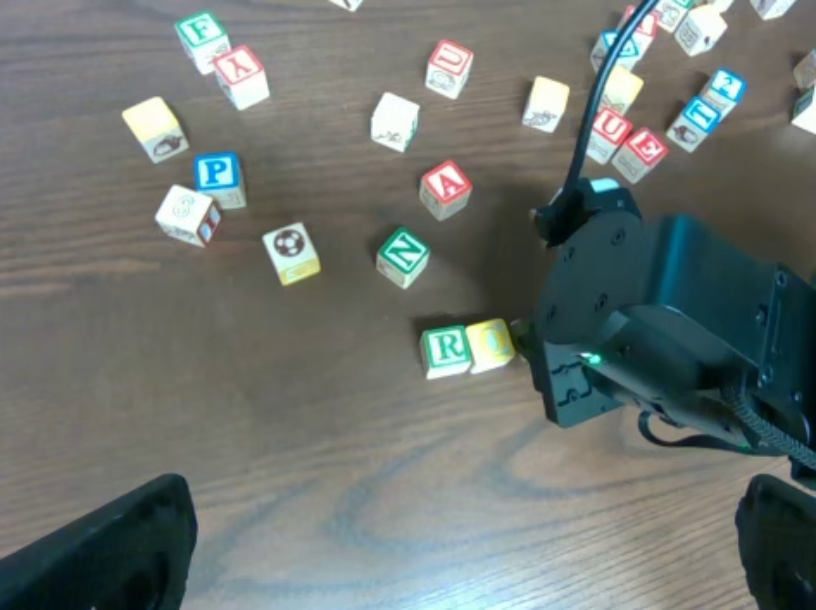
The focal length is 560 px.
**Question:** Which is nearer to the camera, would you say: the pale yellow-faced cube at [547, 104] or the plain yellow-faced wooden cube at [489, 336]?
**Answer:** plain yellow-faced wooden cube

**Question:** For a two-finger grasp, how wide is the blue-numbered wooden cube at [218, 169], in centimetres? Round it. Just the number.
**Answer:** 3

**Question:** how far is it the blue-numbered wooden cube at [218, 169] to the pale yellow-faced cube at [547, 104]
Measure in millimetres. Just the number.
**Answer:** 268

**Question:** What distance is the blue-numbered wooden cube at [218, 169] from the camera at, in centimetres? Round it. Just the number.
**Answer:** 40

